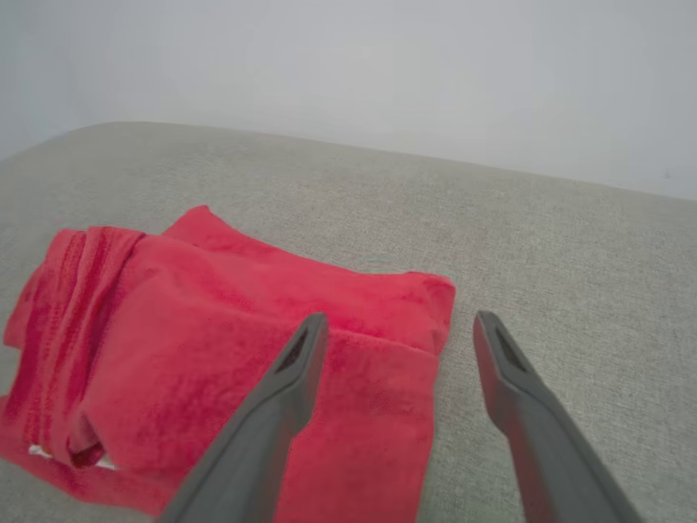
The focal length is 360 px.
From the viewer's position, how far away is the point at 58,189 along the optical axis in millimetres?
408

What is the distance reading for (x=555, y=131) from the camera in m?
0.470

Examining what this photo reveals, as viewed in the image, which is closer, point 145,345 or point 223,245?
point 145,345

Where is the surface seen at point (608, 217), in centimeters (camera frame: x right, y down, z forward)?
(21.7, -3.7, 27.7)

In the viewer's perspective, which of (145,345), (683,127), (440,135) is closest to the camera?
(145,345)

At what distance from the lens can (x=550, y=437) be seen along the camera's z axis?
0.202ft

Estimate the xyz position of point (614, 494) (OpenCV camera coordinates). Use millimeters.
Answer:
(41, 37, 51)

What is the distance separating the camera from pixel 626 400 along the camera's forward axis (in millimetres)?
166

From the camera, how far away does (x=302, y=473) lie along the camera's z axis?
5.34 inches

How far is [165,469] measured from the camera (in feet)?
0.402

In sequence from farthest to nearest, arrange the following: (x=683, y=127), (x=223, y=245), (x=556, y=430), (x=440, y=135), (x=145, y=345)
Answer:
(x=440, y=135)
(x=683, y=127)
(x=223, y=245)
(x=145, y=345)
(x=556, y=430)

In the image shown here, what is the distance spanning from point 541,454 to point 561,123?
52.5 cm

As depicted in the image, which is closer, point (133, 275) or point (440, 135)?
point (133, 275)

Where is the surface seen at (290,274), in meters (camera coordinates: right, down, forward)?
(-0.028, 0.007, 0.184)

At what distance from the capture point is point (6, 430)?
16.5 cm

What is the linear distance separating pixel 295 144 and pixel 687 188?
0.521 m

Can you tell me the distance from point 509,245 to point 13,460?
30.4 cm

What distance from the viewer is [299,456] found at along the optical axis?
0.138 meters

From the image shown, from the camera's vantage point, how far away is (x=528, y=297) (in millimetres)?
217

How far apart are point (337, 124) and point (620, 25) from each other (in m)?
0.418

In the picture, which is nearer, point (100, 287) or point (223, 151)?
point (100, 287)

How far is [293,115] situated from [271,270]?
538 mm

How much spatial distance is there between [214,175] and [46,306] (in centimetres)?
22.6
